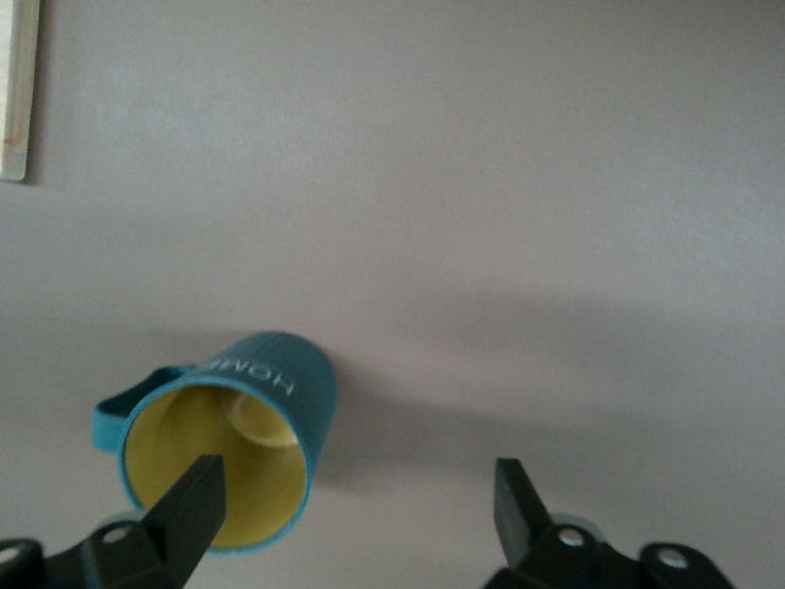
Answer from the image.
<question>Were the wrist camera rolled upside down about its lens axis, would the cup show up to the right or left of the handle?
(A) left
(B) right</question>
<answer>(A) left</answer>
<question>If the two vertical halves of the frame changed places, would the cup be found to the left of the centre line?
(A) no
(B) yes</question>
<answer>(A) no</answer>
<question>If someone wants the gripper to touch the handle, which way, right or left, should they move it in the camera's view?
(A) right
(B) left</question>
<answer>(B) left</answer>
